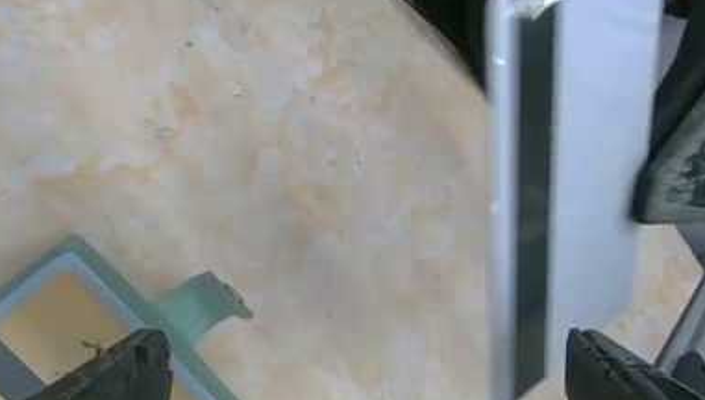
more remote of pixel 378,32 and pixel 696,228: Pixel 696,228.
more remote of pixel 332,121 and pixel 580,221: Pixel 332,121.
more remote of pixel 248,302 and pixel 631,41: Pixel 248,302.
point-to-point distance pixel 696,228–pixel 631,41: 66.5 centimetres.
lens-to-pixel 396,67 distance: 51.9 centimetres.
